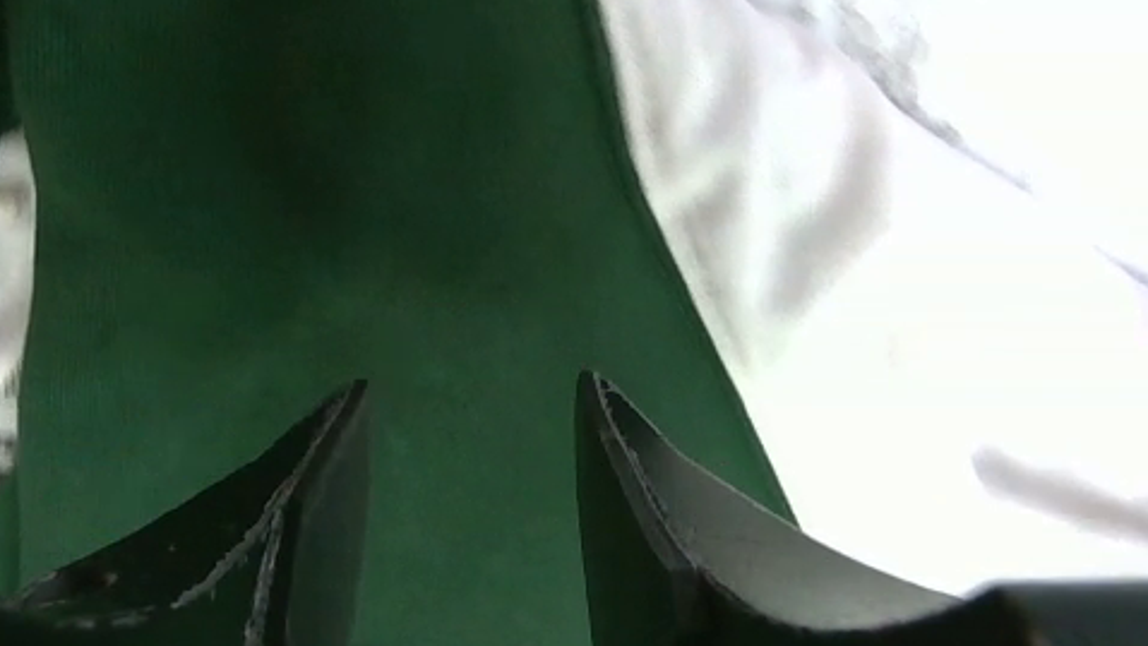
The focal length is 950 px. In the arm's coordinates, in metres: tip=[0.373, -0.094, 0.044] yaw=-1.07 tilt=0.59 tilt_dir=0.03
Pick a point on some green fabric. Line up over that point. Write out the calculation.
Green fabric: pixel (291, 32)
Where the gripper would land: (431, 341)
Error right in the picture ≈ -0.023 m
Error up in the picture ≈ 0.057 m
Picture right, in the arm's axes = (cos(yaw), sin(yaw)) = (cos(-1.07), sin(-1.07)) = (0.480, -0.877)
Picture up, in the arm's axes = (-sin(yaw), cos(yaw)) = (0.877, 0.480)
Move = error right × picture right + error up × picture up = -0.023 × (0.480, -0.877) + 0.057 × (0.877, 0.480) = (0.039, 0.048) m
Target = tip + move = (0.373, -0.094) + (0.039, 0.048) = (0.412, -0.046) m
Length of the move = √(0.039² + 0.048²) = 0.062 m
Already lined up (within 0.02 m)? 0.062 ≥ 0.02, so no
